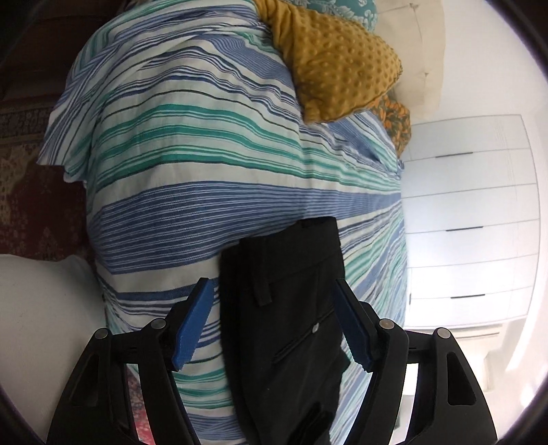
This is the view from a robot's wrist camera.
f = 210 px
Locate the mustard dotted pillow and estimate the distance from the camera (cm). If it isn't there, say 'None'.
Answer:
(343, 68), 23.9 cm
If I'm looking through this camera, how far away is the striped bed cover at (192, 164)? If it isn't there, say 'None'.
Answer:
Roughly 13.3 cm.
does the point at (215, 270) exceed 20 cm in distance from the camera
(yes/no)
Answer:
No
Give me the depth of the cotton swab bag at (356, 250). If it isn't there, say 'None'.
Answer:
None
